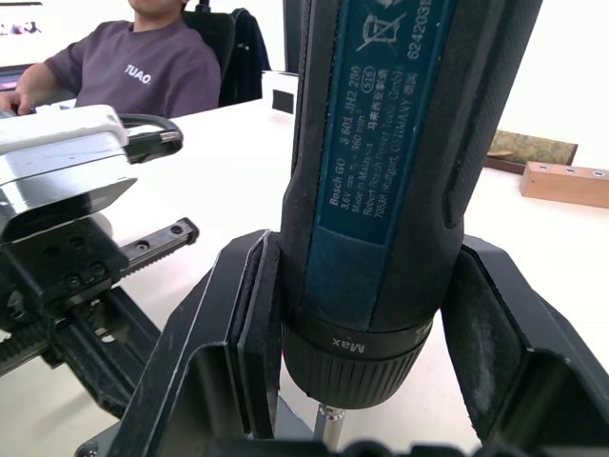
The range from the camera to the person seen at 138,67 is 88.7cm.
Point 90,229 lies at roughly 14.9cm from the camera.
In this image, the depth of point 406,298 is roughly 7.1cm.
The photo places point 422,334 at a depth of 8.2cm.
